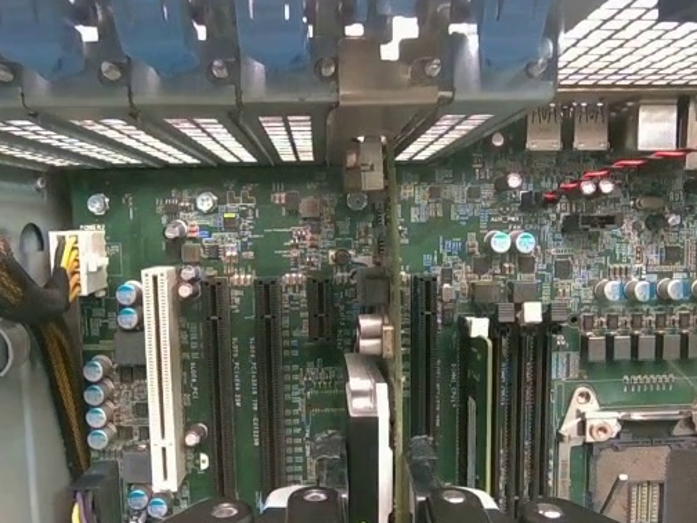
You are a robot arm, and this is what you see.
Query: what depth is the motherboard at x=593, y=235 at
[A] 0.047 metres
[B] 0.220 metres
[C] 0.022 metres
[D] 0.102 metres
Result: [B]
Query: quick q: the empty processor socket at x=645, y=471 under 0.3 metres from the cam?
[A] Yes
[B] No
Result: [A]
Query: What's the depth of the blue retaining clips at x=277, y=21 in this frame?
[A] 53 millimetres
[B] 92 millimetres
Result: [B]
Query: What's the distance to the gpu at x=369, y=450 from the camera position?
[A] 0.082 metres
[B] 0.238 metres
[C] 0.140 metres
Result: [C]
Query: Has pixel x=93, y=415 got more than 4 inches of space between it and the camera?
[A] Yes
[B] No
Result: [A]
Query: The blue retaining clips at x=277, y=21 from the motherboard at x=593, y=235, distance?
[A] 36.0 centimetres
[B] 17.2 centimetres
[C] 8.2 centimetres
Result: [B]
